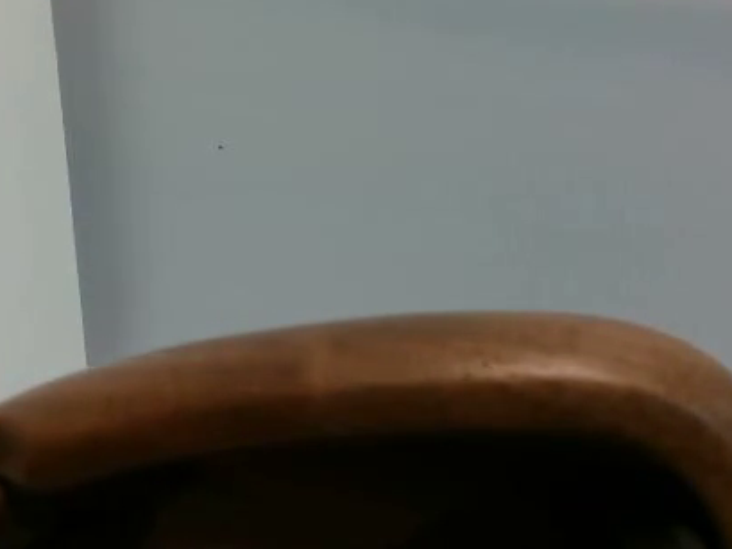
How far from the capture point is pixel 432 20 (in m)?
0.51

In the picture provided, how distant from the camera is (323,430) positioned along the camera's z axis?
0.10 metres

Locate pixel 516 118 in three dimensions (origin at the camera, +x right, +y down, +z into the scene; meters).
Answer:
(0.069, -0.072, 0.507)

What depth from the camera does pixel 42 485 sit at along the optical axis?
0.327 feet

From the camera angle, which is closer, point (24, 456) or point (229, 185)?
point (24, 456)

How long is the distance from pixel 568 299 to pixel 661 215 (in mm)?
61

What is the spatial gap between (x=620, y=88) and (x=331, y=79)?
0.14 m

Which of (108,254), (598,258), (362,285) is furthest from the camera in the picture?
(108,254)

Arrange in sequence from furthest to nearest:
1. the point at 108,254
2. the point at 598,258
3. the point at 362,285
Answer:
the point at 108,254
the point at 362,285
the point at 598,258

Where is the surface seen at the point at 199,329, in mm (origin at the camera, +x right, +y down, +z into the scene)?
(-96, 32, 626)

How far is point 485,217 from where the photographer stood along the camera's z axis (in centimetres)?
53.2

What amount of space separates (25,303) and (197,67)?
15.3 centimetres

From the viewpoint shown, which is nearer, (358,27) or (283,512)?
(283,512)

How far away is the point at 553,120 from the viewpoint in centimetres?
50.1

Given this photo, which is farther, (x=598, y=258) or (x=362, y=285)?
(x=362, y=285)

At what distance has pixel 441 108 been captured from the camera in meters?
0.52

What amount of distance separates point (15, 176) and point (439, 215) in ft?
0.70

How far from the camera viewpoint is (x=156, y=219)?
60.9 cm

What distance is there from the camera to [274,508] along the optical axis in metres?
0.11

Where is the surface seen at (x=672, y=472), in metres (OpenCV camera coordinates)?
(0.027, 0.017, 0.099)

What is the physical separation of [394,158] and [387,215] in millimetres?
31

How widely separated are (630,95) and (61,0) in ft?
0.99

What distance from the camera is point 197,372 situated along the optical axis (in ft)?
0.33
